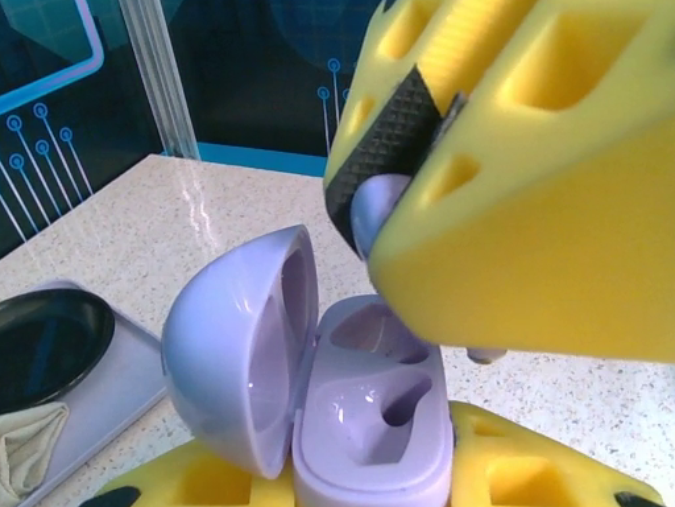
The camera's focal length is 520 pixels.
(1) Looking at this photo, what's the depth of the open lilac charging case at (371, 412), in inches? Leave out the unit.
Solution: 3.0
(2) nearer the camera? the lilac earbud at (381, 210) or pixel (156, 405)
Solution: lilac earbud at (381, 210)
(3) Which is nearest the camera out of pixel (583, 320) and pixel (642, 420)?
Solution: pixel (583, 320)
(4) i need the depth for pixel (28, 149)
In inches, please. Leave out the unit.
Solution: 24.2
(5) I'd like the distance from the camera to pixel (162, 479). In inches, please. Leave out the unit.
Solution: 2.9
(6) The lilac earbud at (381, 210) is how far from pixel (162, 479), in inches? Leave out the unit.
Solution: 1.9
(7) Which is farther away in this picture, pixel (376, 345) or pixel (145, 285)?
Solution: pixel (145, 285)
